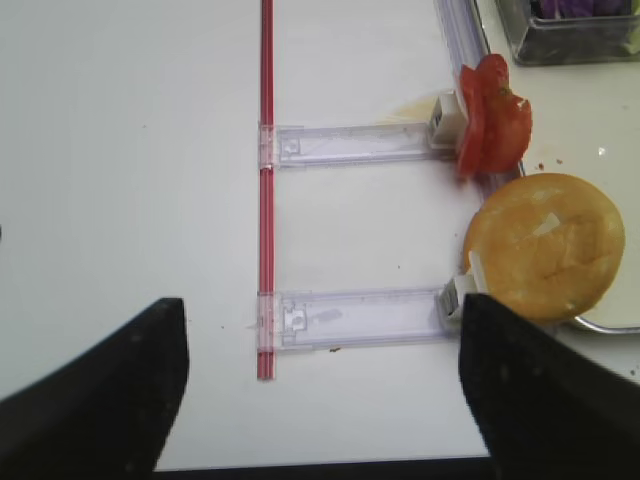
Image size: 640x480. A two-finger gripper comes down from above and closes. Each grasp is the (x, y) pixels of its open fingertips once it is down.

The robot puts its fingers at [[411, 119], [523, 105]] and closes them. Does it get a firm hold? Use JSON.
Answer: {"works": true}

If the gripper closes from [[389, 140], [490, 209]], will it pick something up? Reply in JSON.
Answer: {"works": false, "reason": "misses"}

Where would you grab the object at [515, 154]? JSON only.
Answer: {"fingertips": [[438, 90], [533, 153]]}

